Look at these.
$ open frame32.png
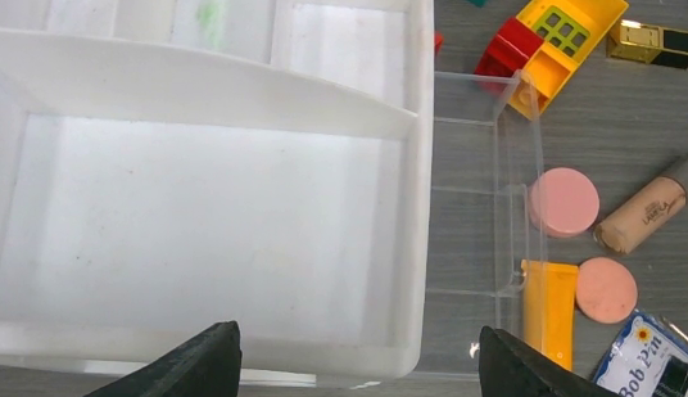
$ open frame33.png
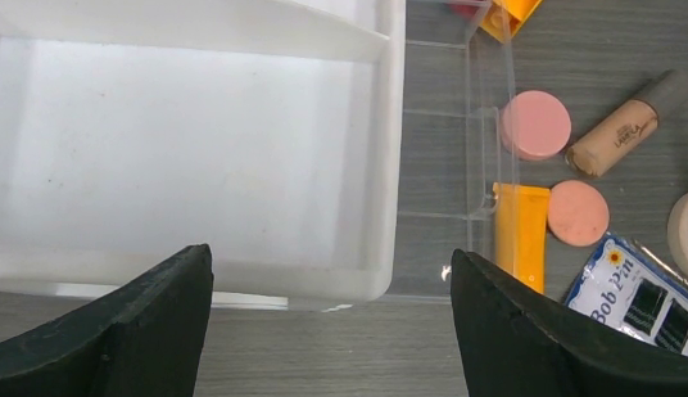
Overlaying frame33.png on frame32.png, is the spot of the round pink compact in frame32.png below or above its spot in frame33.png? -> below
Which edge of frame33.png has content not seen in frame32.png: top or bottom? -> bottom
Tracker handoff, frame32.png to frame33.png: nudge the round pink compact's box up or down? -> up
